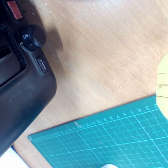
<question>I need the actual distance from pixel x=91, y=17 to the black knob at x=33, y=37, not the on-screen one. In centimeters, please.</question>
<answer>Approx. 9.4 cm</answer>
<question>depth of the black knob at x=33, y=37
In centimeters, please.</question>
<answer>Approx. 25.0 cm</answer>
<question>Distance of pixel x=150, y=15 from camera < 50 cm? (yes/no)</question>
<answer>Yes</answer>
<question>Estimate the camera's range to pixel x=113, y=26. In centimeters, please.</question>
<answer>Approx. 26.7 cm</answer>
<question>what is distance of pixel x=91, y=17 to the camera
In centimeters, please.</question>
<answer>Approx. 27.1 cm</answer>
<question>Let me know the depth of pixel x=153, y=9. In centimeters, please.</question>
<answer>Approx. 23.9 cm</answer>
<question>Depth to pixel x=109, y=31, please. In centimeters, please.</question>
<answer>Approx. 27.3 cm</answer>
